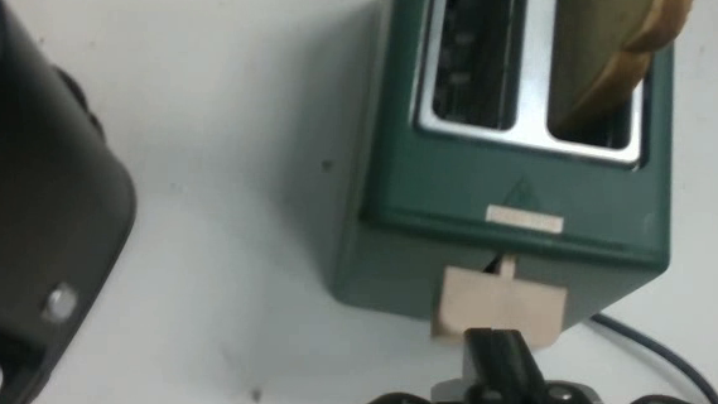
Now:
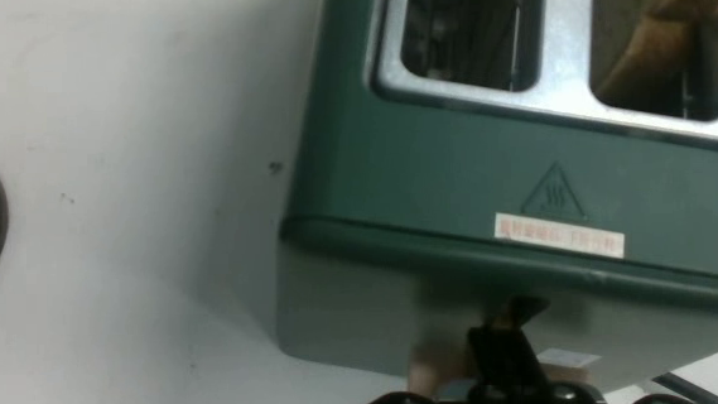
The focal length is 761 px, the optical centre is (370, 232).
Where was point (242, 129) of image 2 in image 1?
[303, 136]
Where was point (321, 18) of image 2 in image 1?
[380, 81]
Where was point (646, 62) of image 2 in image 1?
[585, 109]
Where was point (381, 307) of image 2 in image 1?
[414, 262]
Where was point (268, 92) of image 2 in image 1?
[321, 108]
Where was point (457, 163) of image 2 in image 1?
[464, 174]
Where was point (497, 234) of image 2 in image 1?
[488, 218]
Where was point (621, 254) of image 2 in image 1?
[560, 230]
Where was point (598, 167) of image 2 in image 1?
[549, 178]
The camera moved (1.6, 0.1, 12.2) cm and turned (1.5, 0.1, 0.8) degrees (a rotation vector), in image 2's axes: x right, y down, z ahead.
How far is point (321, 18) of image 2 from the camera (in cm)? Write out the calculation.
Same point in image 1: (380, 81)
Lens distortion: small
Without the rotation = (380, 81) rotated by (-1.5, -0.1, -0.8) degrees = (377, 101)
Parallax in y = 101 - 18 = 83 px
Pixels from centre = 101 - 232 = -131 px
Depth = (focal length * move down - pixels from centre * move ahead) / parallax = (761 * 0.1 - (-131) * 12.2) / 83 = (76.1 - (-1598.2)) / 83 = 1674.3 / 83 = 20.2 cm
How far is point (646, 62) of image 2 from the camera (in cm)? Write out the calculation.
Same point in image 1: (585, 109)
Lens distortion: small
Without the rotation = (585, 109) rotated by (-1.5, -0.1, -0.8) degrees = (581, 126)
Parallax in x = 581 - 646 = -65 px
Pixels from centre = 581 - 370 = 211 px
Depth = (focal length * move right - pixels from centre * move ahead) / parallax = (761 * 1.6 - 211 * 12.2) / (-65) = (1217.6 - 2574.2) / (-65) = -1356.6 / (-65) = 20.9 cm
